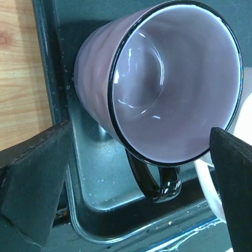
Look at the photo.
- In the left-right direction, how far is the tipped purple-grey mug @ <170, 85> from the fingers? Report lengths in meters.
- Maybe 0.02 meters right.
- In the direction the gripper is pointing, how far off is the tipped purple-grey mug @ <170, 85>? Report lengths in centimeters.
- 6 centimeters ahead.
